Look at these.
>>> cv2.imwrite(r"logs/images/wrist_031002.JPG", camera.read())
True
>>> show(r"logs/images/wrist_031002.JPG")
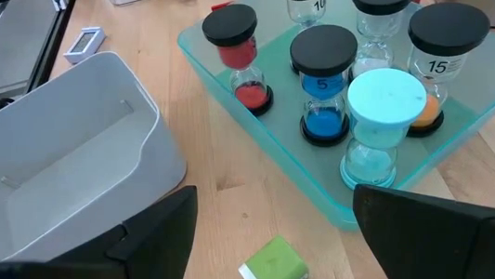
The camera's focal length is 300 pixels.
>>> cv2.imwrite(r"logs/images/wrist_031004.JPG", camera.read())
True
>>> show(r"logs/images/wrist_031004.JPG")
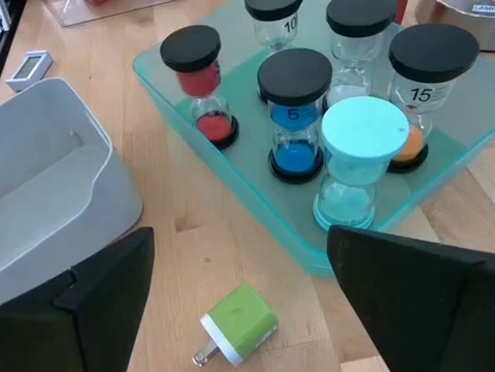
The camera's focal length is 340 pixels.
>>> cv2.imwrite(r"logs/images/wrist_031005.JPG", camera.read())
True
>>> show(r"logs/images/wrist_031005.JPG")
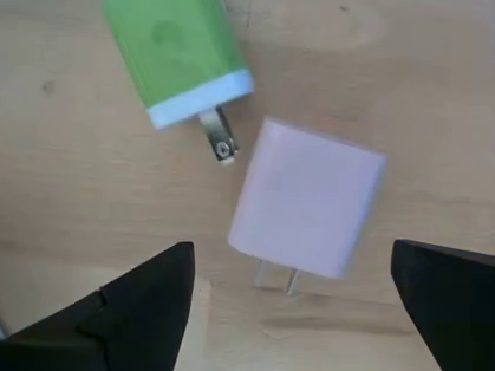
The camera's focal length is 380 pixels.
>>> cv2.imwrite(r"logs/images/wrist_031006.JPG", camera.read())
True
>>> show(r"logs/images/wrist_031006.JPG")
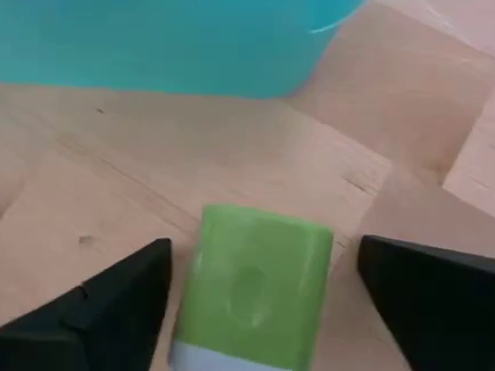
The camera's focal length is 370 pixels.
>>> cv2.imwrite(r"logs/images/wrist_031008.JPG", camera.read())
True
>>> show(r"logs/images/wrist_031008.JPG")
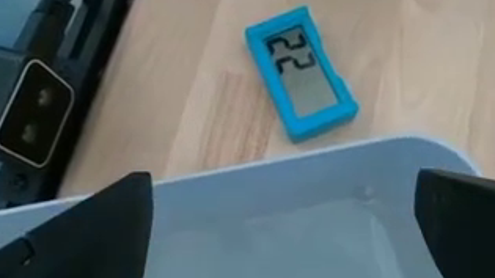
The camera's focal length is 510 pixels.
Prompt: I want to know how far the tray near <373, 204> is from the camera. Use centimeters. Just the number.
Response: 24

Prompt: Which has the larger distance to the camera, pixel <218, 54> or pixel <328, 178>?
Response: pixel <218, 54>

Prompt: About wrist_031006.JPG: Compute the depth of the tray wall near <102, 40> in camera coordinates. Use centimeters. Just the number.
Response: 9

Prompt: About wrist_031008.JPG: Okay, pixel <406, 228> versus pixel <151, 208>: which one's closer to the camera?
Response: pixel <151, 208>

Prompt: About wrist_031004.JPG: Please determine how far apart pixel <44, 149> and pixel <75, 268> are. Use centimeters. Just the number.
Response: 30

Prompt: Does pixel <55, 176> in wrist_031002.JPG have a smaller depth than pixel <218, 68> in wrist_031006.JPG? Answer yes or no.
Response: No.

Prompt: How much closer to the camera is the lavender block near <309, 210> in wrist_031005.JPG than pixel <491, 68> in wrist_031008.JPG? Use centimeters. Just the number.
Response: 14

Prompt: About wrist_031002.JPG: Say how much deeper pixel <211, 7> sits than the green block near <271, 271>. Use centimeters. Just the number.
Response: 26

